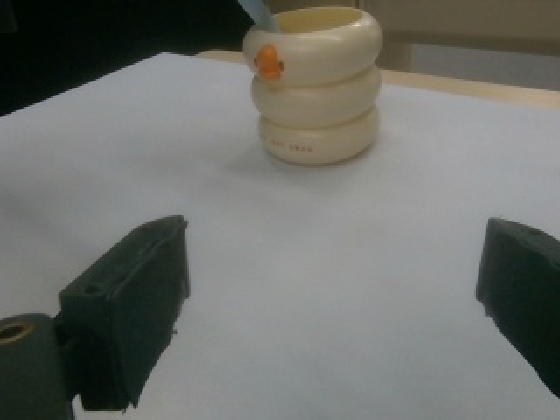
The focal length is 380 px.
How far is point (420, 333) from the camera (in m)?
0.185
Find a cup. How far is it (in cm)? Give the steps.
Position in the image: (315, 83)
Edges: (252, 85), (380, 85)
Span in the image = 380 - 252 = 128 px
Physical span ≈ 9.7 cm
Depth = focal length × physical span / span in the image = 380 × 9.7 / 128 = 28.8 cm
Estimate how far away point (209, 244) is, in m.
0.249
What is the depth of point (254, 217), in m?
0.265
